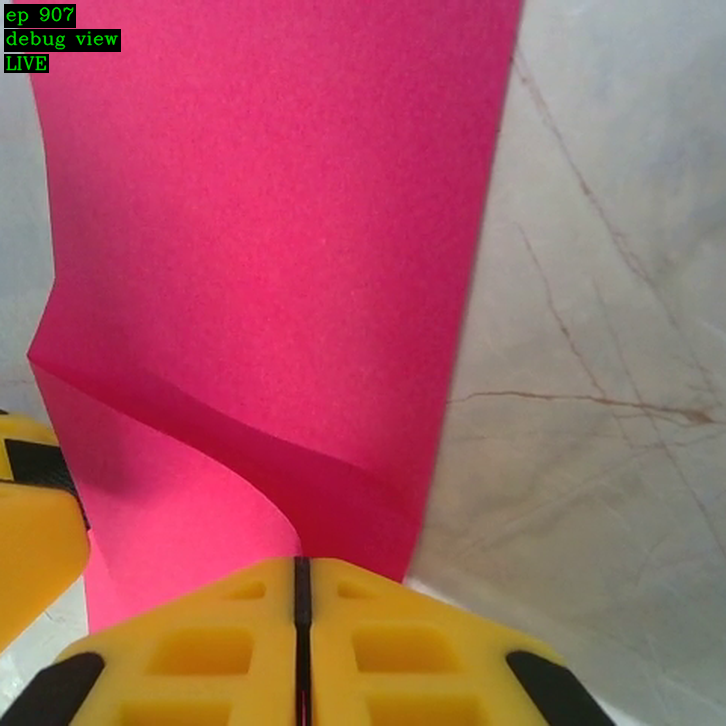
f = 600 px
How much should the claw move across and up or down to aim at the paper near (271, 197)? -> In the plane normal to the approach direction, the tool must move to align with the paper near (271, 197) by 0.005 metres to the left and 0.055 metres up.
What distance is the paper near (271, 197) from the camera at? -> Seen from the camera, the paper near (271, 197) lies at a depth of 0.092 metres.
